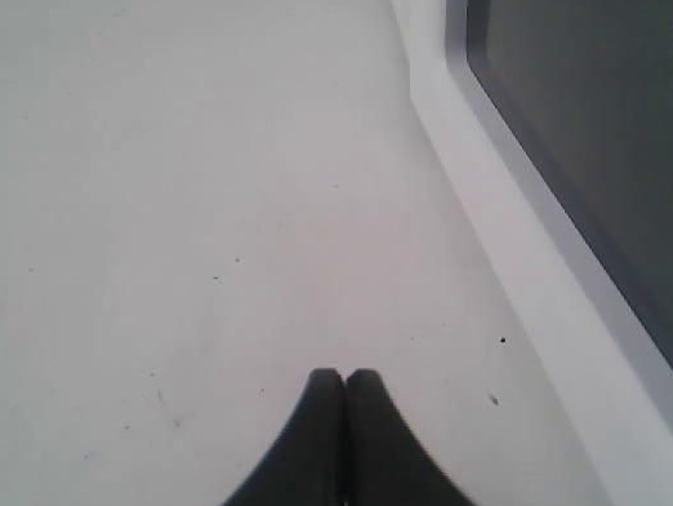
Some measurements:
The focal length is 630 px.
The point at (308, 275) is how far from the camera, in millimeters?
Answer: 321 mm, roughly.
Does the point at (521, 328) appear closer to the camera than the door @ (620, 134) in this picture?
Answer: no
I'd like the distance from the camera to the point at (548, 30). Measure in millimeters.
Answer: The point at (548, 30) sits about 239 mm away.
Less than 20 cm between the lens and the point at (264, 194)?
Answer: no
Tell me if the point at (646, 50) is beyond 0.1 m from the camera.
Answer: yes
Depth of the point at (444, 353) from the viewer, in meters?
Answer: Looks like 0.279 m.
